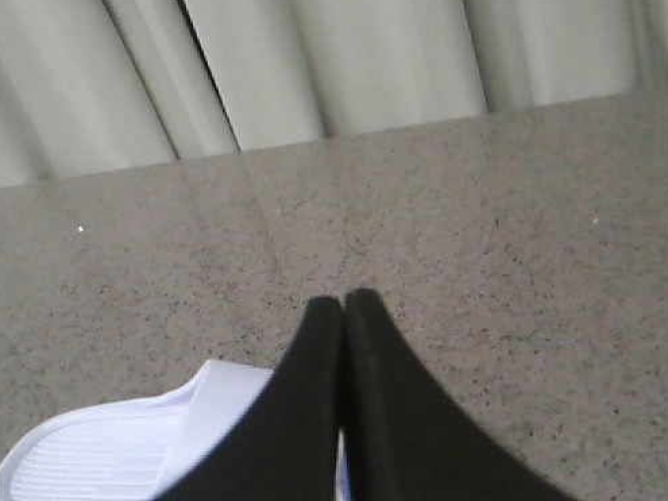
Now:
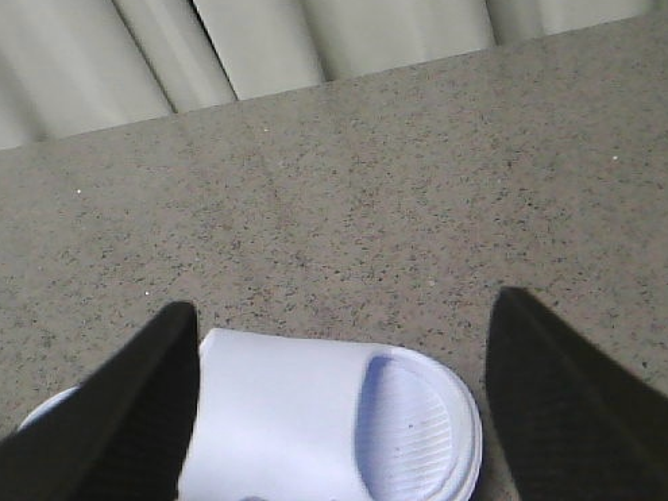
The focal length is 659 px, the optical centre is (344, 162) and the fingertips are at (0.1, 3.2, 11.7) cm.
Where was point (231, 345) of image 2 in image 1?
[225, 374]
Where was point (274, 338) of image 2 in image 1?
[265, 370]
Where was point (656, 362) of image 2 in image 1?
[627, 410]
